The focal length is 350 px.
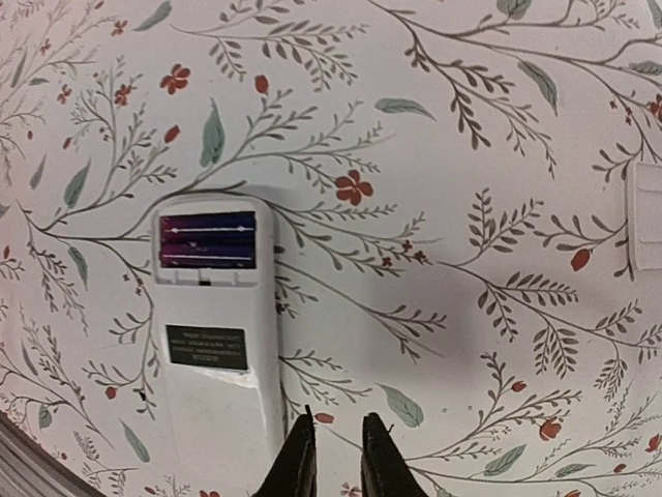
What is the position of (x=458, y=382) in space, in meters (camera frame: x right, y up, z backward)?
(0.053, -0.057, -0.135)

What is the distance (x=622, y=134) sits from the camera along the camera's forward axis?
118 mm

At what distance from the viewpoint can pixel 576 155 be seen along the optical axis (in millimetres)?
123

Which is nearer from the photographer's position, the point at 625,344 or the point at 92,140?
the point at 625,344

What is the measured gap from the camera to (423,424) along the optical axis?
5.42 inches

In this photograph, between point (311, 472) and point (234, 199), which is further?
point (234, 199)

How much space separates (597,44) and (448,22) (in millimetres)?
77

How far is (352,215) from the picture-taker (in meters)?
0.139

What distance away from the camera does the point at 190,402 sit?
0.136m

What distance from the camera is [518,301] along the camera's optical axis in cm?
13.0

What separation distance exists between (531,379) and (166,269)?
16.3 centimetres

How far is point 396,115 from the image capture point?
0.135m

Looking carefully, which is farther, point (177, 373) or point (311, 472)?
point (177, 373)

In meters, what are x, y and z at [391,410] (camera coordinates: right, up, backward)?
(0.025, -0.071, -0.140)

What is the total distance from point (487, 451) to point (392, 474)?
0.105 m

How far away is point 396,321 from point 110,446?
0.639 feet

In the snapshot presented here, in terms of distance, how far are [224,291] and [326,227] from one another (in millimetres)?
47

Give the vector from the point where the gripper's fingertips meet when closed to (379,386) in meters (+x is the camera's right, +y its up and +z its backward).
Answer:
(0.018, -0.007, -0.047)

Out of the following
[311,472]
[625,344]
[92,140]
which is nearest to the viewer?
[311,472]

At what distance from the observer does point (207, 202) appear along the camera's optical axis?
5.32 inches

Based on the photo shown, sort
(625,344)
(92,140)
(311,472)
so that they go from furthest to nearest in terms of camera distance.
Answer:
(92,140), (625,344), (311,472)

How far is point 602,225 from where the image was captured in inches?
4.82

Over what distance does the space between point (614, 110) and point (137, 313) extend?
0.825 ft

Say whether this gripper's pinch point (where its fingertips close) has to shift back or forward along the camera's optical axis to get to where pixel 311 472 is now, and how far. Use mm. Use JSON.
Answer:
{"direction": "back", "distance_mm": 29}

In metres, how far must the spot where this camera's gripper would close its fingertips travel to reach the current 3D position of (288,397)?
0.059

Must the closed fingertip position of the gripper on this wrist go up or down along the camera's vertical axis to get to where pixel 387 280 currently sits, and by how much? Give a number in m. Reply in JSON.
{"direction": "up", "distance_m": 0.039}

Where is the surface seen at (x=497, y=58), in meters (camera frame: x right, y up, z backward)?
(0.071, 0.081, -0.127)
